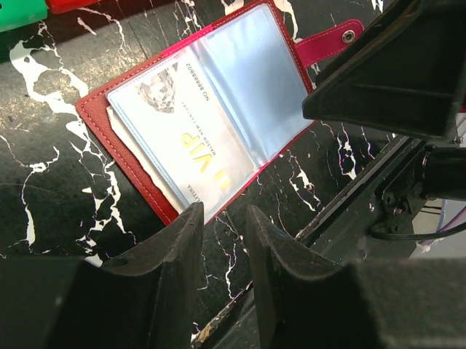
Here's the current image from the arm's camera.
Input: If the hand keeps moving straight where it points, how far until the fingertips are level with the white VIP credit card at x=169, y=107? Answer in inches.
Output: Around 2.2 inches
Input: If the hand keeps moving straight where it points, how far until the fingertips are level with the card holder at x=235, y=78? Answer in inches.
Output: Around 3.5 inches
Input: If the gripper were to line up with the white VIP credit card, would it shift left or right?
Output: Left
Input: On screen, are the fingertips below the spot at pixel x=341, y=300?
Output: No
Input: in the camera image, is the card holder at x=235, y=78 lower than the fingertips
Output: No
